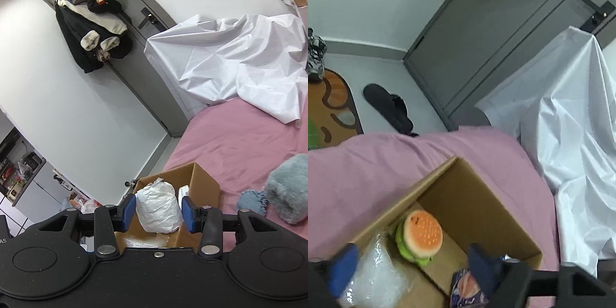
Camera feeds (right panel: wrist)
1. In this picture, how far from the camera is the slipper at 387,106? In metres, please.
1.08 m
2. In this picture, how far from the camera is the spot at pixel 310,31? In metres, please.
0.93 m
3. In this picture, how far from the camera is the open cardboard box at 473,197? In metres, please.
0.29 m
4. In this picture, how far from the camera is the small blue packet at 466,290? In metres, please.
0.25 m
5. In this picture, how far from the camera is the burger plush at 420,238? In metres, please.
0.25 m
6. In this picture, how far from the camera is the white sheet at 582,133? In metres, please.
0.72 m
